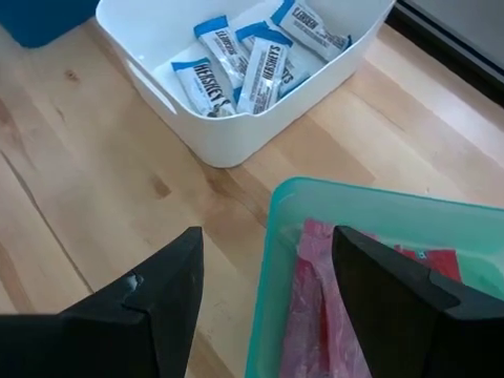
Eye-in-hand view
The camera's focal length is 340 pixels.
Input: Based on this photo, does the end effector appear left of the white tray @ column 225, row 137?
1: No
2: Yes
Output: 1: No
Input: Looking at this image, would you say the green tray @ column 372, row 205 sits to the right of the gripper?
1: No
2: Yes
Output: 2: Yes
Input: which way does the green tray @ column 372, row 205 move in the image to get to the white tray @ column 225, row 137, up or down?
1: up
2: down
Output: 1: up
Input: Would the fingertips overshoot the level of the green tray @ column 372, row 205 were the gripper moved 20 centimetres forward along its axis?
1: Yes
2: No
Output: 1: Yes
